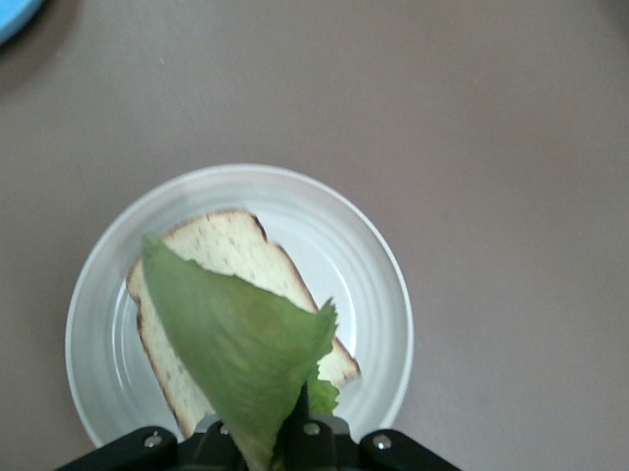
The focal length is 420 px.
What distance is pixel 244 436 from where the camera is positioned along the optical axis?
111 mm

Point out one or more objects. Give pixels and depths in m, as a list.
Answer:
- lettuce (244, 348): 0.124 m

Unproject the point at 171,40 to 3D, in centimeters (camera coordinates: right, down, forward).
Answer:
(-10.6, -14.3, 31.2)

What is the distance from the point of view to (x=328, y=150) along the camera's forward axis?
30.2 cm

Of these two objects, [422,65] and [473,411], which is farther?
[422,65]

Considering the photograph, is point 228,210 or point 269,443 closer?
point 269,443

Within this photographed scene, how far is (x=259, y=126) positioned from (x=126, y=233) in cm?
11.7

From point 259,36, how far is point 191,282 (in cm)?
25.4

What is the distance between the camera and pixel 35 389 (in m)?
0.24

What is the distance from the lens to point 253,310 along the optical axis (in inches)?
5.14

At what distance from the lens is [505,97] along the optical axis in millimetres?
328

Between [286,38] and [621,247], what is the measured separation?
0.29 meters

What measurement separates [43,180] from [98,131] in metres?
0.05

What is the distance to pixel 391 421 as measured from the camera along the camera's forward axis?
0.24m

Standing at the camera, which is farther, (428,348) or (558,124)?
(558,124)

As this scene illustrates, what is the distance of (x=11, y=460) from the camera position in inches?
9.23

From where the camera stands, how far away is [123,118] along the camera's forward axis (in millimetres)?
293

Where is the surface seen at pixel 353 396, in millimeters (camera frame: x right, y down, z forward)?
(24, 97, 252)
